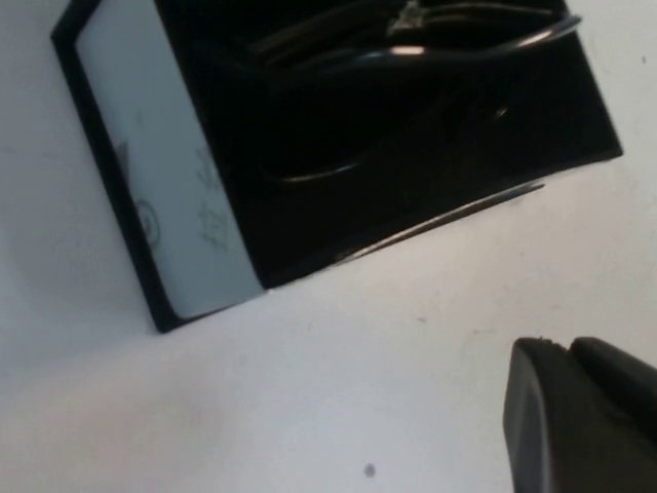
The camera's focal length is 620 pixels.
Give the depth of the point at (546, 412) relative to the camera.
Around 8.2 centimeters
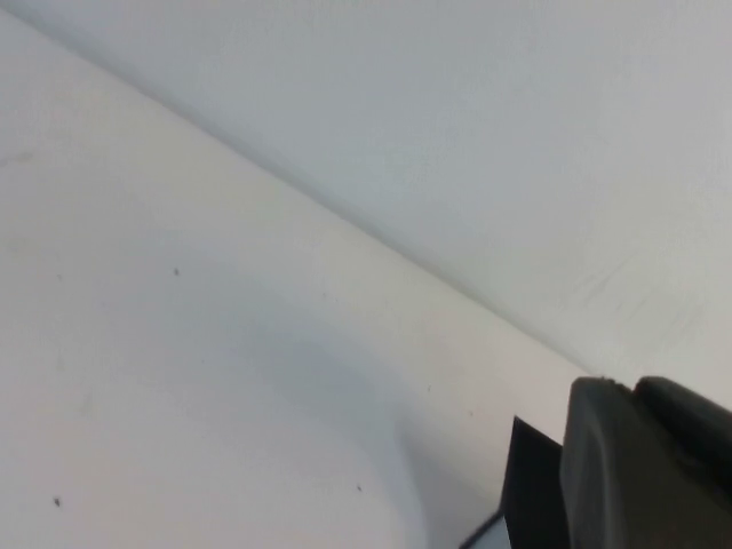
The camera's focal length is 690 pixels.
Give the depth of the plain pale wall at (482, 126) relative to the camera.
Around 70.9 centimeters
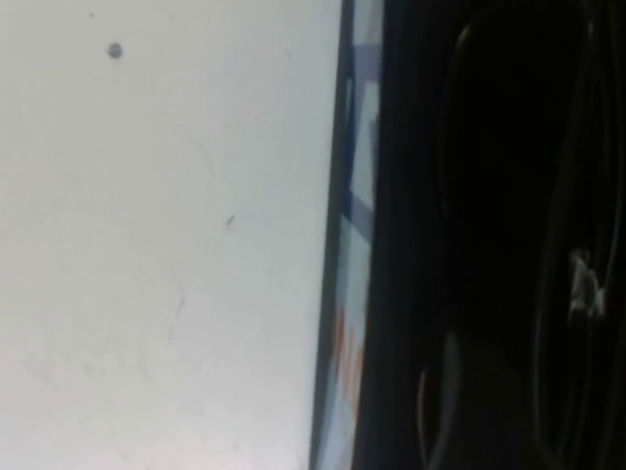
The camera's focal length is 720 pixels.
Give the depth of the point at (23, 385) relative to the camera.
Around 17.9 centimeters
